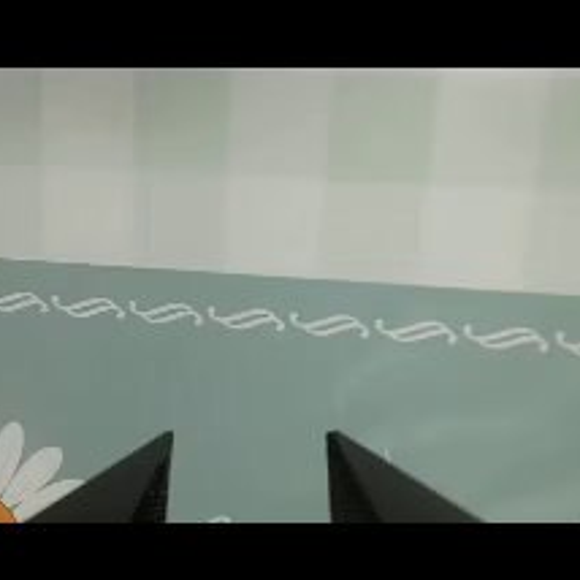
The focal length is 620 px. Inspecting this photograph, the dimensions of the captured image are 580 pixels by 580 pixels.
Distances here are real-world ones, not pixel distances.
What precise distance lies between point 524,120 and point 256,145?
0.107 m

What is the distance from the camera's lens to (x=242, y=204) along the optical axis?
0.886 feet

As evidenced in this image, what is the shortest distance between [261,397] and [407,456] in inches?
2.80

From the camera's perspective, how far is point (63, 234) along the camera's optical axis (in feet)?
0.912

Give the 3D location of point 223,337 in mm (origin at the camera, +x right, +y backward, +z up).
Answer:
(-30, -279, -21)

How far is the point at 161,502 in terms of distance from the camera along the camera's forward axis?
172 mm

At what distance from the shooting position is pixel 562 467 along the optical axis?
276mm

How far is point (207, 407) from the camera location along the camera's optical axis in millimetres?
285

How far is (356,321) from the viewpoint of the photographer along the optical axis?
0.274m

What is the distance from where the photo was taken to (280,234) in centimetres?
27.1

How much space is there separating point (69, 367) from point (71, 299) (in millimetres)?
33

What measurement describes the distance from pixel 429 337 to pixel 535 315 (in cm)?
4.3

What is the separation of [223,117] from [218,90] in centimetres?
1.1

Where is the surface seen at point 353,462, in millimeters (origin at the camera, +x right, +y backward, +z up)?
(17, -167, -47)

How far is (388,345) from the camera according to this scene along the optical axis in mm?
274

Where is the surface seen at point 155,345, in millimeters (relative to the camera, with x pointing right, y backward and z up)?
(-62, -282, -26)

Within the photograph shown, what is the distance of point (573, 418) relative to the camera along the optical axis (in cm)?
27.2

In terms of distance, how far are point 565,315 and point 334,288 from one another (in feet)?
0.311
